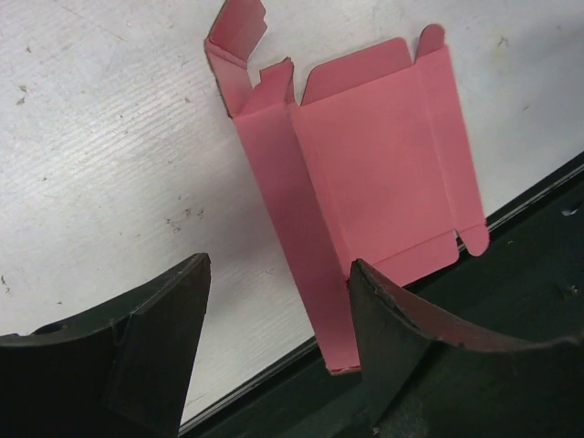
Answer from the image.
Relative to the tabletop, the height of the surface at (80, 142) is 0.0 in.
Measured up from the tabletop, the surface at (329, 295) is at 3.2 in.
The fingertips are 3.1 in off the tabletop.
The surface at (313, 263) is 3.3 in above the tabletop.
